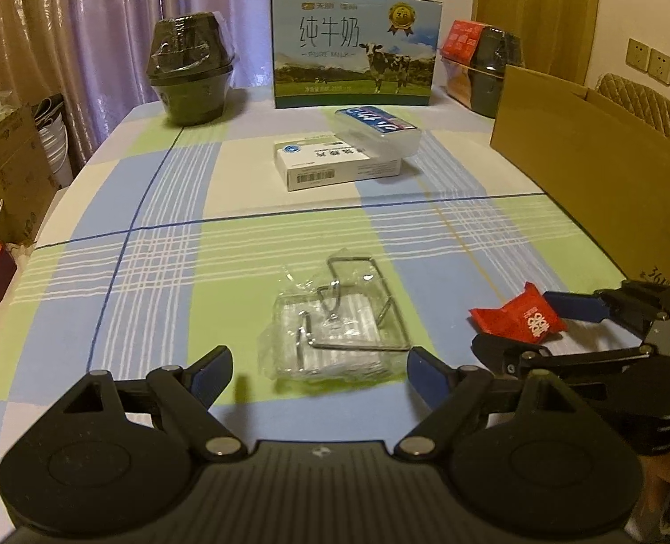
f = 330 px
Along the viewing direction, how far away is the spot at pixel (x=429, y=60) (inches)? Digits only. 18.3
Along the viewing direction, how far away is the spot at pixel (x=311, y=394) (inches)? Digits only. 6.7
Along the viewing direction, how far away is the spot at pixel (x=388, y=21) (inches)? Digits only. 15.8
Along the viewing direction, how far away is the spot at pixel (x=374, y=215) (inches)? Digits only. 11.4
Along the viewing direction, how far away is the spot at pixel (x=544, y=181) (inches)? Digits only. 13.3
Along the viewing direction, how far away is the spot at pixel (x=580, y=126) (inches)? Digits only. 10.1
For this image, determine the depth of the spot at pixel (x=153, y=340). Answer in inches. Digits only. 7.3
